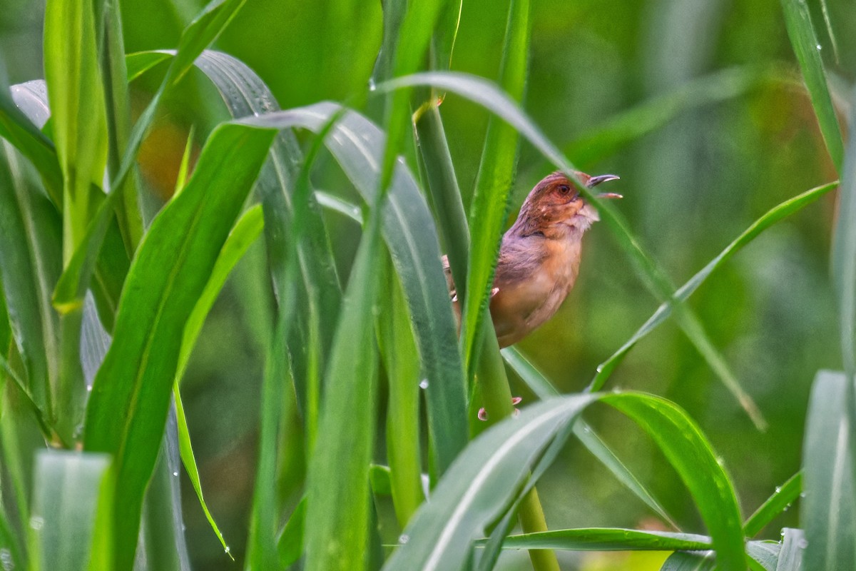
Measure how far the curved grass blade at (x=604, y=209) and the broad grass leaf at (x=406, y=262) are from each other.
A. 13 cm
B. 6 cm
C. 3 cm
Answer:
B.
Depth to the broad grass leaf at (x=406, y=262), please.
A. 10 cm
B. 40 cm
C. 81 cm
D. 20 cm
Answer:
B.
